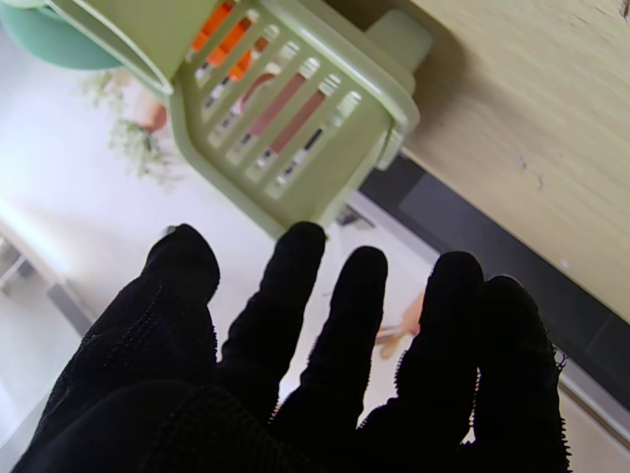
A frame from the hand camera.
In this picture, how far from the camera is the spot at pixel (314, 66) (centimetres)? Just the number. -> 27.0
i need the depth for the spot at pixel (516, 211)
Answer in centimetres. Just the number. -> 46.5
Give the depth of the spot at pixel (344, 104) relative to the camera. Answer in centimetres. Just the number. -> 26.9
nearer the camera? the spot at pixel (475, 45) or the spot at pixel (496, 125) -> spot at pixel (475, 45)
Tell me the distance from the viewpoint to the spot at pixel (525, 248). Answer in centimetres. Just the number. -> 60.7
